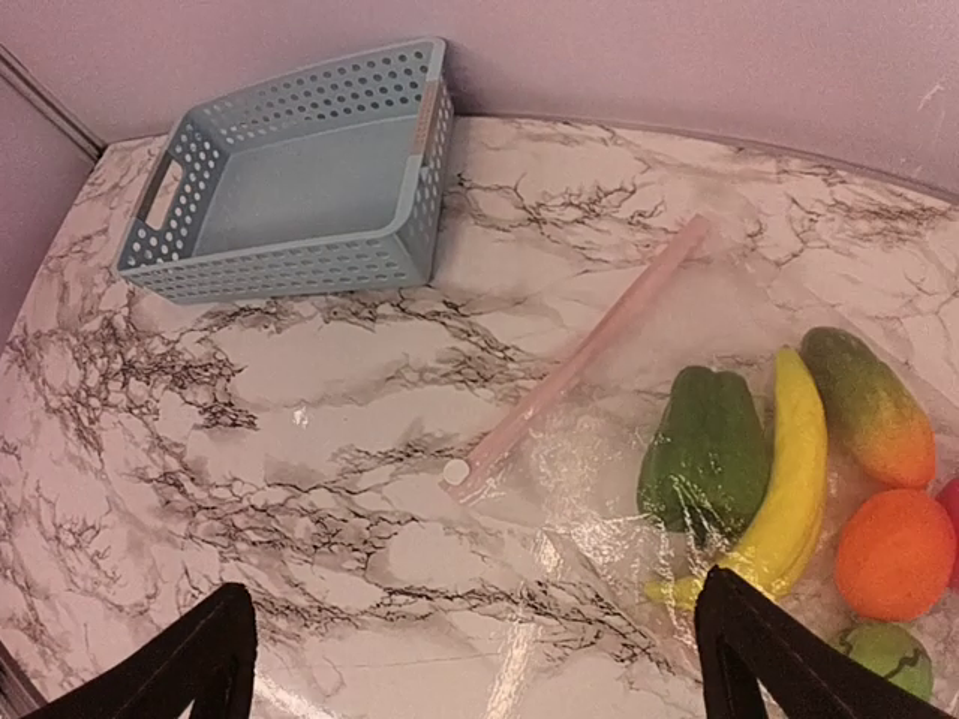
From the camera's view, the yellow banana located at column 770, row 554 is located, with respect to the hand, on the right.
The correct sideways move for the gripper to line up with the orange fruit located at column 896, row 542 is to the right.
